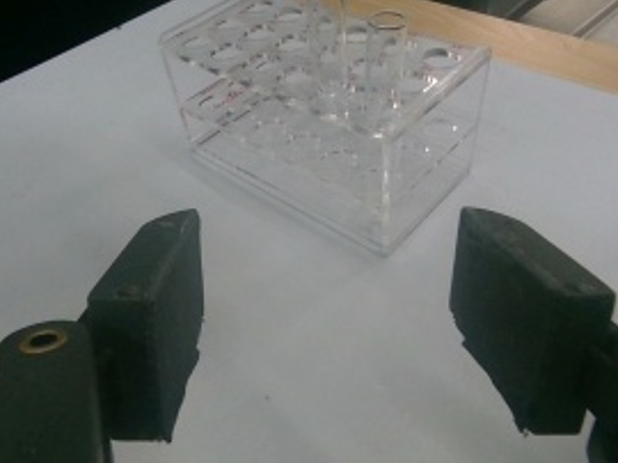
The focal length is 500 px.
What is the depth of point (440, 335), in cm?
21.4
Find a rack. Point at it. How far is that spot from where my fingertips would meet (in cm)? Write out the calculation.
Where the fingertips would meet: pixel (331, 281), depth ≈ 11.2 cm
Rack: pixel (323, 159), depth ≈ 24.0 cm
Forward = object depth − fingertip depth = 24.0 − 11.2 = 12.8 cm
Right of the fingertips ≈ 0.6 cm
Down from the fingertips ≈ -5.1 cm
Total distance = √(forward² + right² + down²) = √(12.8² + 0.6² + (-5.1)²) = 13.8 cm
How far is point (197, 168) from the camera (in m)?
0.31
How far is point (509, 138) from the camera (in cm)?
29.6
